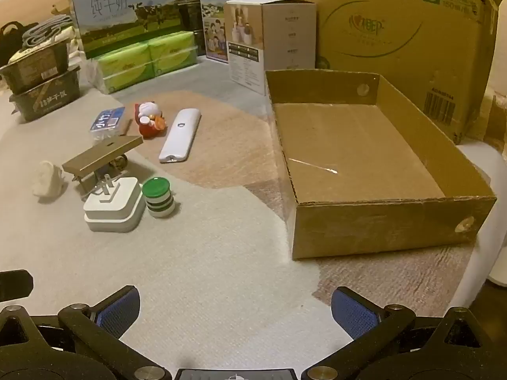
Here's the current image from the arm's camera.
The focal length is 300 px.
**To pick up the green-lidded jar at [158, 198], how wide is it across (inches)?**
1.2 in

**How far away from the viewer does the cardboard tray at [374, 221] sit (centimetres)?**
22.1 cm

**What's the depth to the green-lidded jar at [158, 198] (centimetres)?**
29.1 cm

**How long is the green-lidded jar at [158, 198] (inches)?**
1.7 in

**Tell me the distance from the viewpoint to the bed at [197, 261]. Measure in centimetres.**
26.6 cm

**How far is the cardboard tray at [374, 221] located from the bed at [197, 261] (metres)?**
0.158 m

